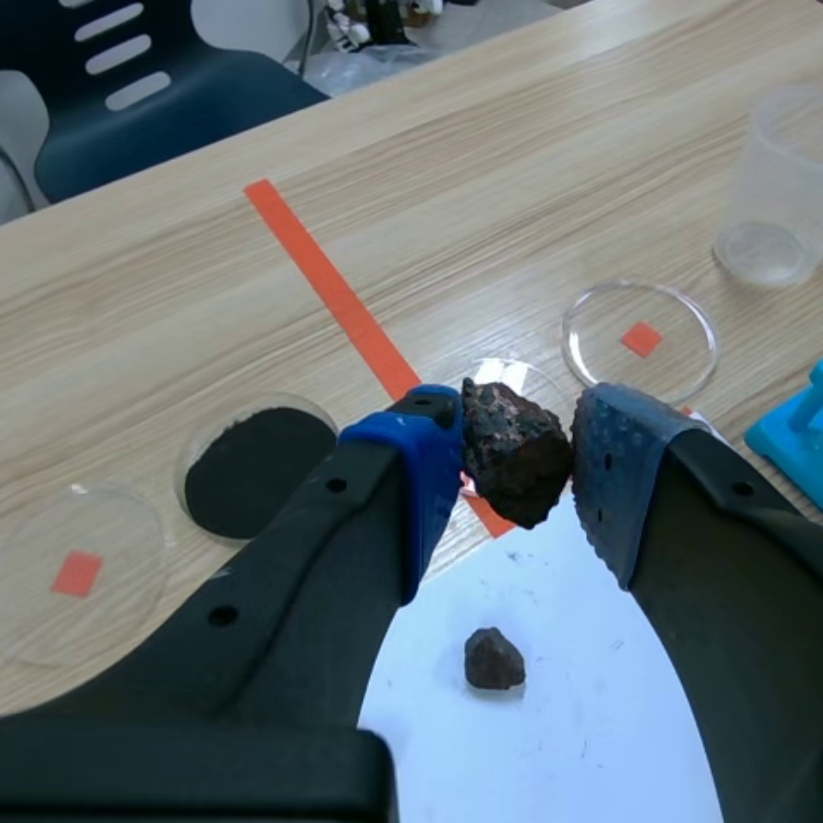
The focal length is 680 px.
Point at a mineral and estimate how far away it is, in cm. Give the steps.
Location: (513, 443)
Endpoints: (465, 428), (563, 486)
Size in pixels = sqrt((563 - 465)^2 + (486 - 428)^2) = 114 px
True size ≈ 2.4 cm
Depth = focal length * true size / size in pixels = 680 * 2.4 / 114 = 14.3 cm
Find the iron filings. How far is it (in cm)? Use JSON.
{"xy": [256, 474], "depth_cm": 35.9}
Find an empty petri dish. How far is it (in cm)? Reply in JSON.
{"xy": [66, 571], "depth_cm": 33.4}
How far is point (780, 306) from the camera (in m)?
0.42
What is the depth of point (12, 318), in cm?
42.7
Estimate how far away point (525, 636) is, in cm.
31.2
